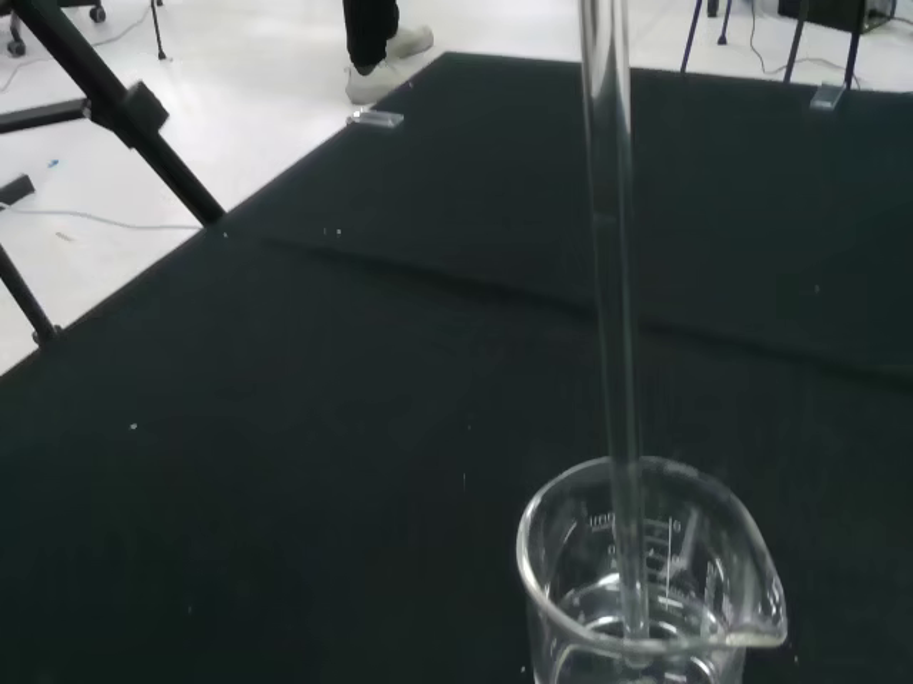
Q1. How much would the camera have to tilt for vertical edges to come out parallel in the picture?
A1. 38 deg.

